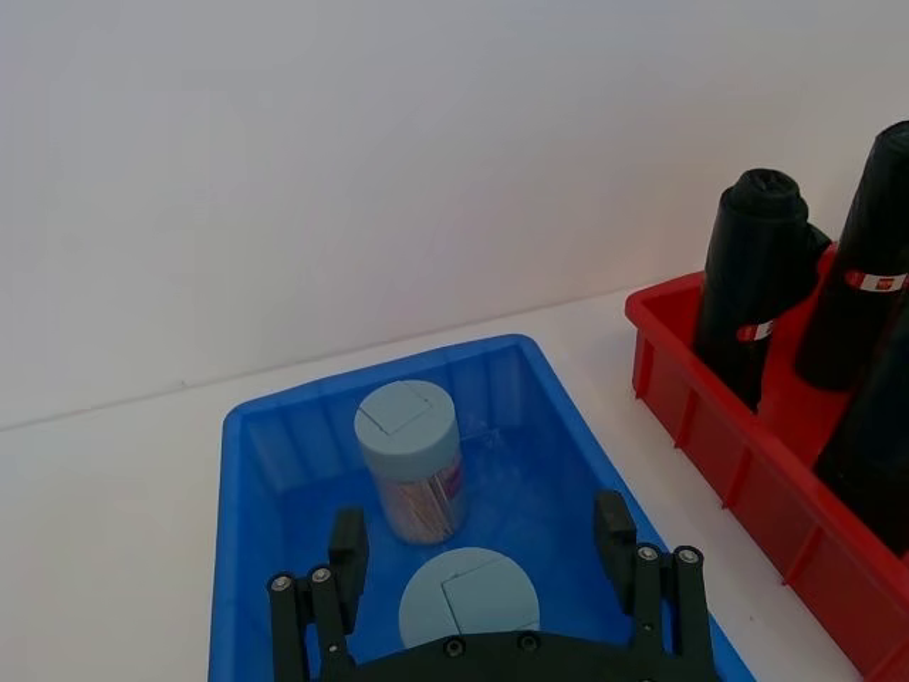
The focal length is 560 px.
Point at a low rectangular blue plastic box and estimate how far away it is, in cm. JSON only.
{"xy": [537, 468], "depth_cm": 32.8}
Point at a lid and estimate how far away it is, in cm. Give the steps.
Pixel: (405, 425)
Edges: (392, 382), (424, 478)
Span in pixels = √((424 − 392)² + (478 − 382)²) = 101 px
Actual span ≈ 4.9 cm
Depth = focal length × actual span ÷ span in pixels = 560 × 4.9 ÷ 101 = 27.2 cm
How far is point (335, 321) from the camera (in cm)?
42.0
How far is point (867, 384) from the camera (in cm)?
21.6
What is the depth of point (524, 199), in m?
0.401
